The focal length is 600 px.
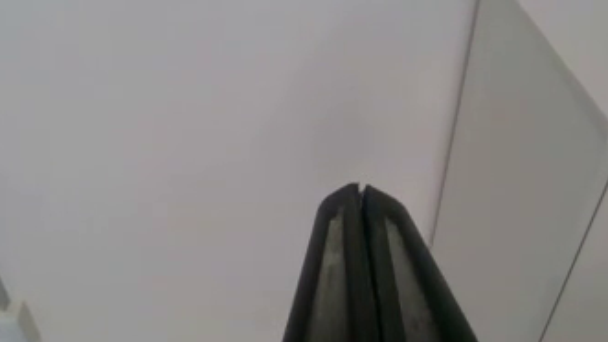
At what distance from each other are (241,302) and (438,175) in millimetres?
327

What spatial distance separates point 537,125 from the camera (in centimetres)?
44.1

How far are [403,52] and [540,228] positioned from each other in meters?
0.252

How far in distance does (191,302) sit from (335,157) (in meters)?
0.309

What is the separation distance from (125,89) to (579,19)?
1.395ft

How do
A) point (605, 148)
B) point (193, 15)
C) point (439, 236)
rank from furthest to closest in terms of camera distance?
point (439, 236) → point (193, 15) → point (605, 148)

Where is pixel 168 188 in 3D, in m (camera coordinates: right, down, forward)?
(-0.159, 0.022, 0.708)

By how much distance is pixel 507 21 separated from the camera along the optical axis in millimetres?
498

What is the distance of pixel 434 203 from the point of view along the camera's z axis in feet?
2.396

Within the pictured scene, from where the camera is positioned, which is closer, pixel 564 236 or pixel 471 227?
pixel 564 236

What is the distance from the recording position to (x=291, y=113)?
65.2 cm

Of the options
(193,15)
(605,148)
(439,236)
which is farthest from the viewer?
(439,236)

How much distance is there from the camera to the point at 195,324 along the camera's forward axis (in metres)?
0.856

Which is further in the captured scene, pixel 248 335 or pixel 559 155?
pixel 248 335

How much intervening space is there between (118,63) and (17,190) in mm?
214

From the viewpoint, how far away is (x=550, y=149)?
41.5 centimetres

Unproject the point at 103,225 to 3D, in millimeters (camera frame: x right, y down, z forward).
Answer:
(-245, 68, 738)

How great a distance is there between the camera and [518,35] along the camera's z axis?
1.557ft

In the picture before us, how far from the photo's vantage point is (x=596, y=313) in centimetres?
41.8

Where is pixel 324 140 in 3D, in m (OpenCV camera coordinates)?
(0.022, -0.032, 0.672)

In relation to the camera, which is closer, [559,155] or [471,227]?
[559,155]

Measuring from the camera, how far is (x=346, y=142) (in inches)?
26.58

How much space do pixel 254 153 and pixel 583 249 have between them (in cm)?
39.0
